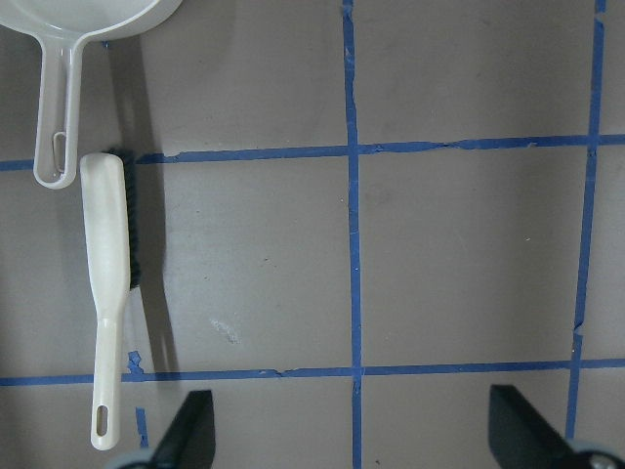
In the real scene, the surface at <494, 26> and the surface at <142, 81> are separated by 34.4 cm, point to point.
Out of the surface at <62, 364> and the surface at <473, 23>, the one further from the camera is the surface at <62, 364>.
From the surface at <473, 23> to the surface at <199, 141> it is 28.7 cm.
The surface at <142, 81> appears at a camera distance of 44.7 cm.
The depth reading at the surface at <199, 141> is 45.6 cm.
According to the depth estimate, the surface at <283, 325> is 49.2 cm from the camera.
